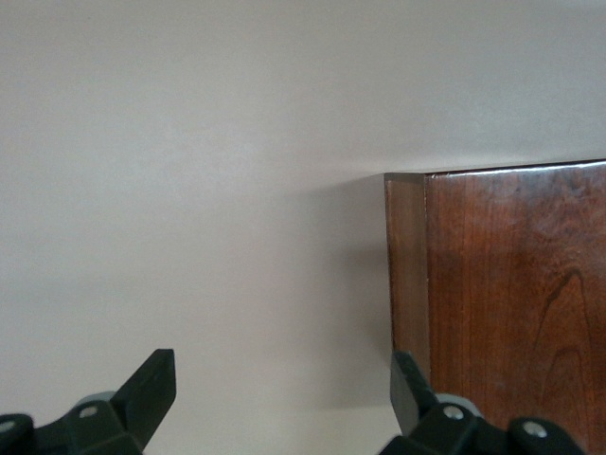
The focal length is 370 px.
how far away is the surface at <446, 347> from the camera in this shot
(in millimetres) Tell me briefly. The surface at <446, 347> is at a depth of 406 mm.
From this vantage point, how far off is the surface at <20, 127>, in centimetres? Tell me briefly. In camera coordinates, the surface at <20, 127> has a depth of 58.1 cm.
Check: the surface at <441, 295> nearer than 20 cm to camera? No
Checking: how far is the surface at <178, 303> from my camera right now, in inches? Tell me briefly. In camera coordinates, the surface at <178, 303> has a depth of 24.6 in.
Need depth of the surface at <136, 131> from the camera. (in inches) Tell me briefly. The distance from the camera to the surface at <136, 131> is 22.9 in.
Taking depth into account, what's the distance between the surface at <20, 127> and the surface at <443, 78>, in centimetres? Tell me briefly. distance from the surface at <20, 127> to the surface at <443, 78> is roughly 67.3 cm
